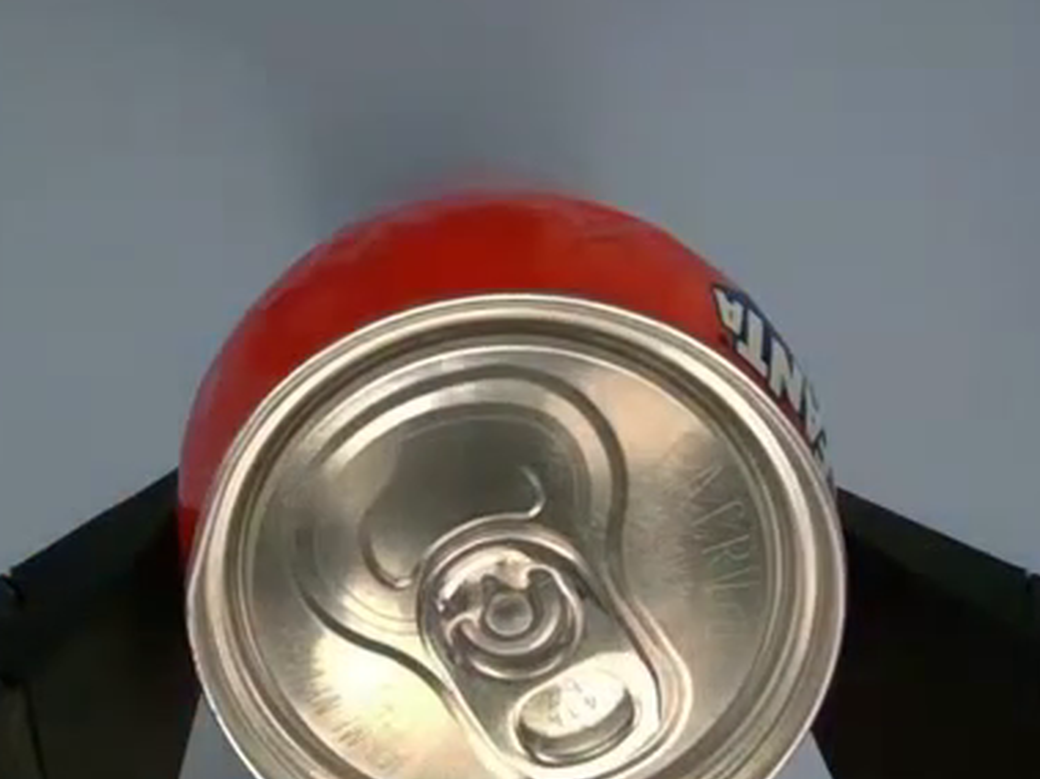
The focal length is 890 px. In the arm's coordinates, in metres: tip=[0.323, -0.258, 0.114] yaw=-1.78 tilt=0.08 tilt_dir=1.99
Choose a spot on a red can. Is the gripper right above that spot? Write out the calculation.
Red can: pixel (511, 399)
Spot straight below the gripper: (489, 507)
Gap right in the image ≈ 0.000 m
Gap up in the image ≈ 0.027 m
Image right, in the arm's axes = (cos(yaw), sin(yaw)) = (cos(-1.78), sin(-1.78)) = (-0.208, -0.978)
Image up, in the arm's axes = (-sin(yaw), cos(yaw)) = (0.978, -0.208)
Move = gap right * image right + gap up * image up = 0.000 * (-0.208, -0.978) + 0.027 * (0.978, -0.208) = (0.026, -0.006) m
Target = tip + move = (0.323, -0.258) + (0.026, -0.006) = (0.349, -0.264) m
Length of the move = sqrt(0.026^2 + (-0.006)^2) = 0.027 m
Lined up (within 0.02 m)? 0.027 >= 0.02, so no
